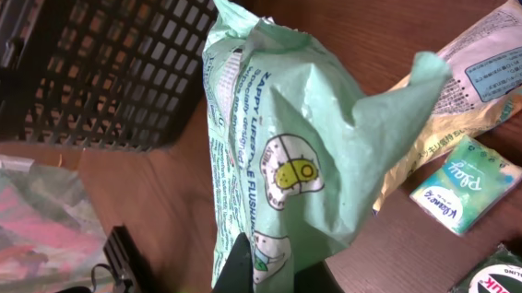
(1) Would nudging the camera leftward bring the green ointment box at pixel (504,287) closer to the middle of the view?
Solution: no
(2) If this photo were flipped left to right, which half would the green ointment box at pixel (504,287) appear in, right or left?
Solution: left
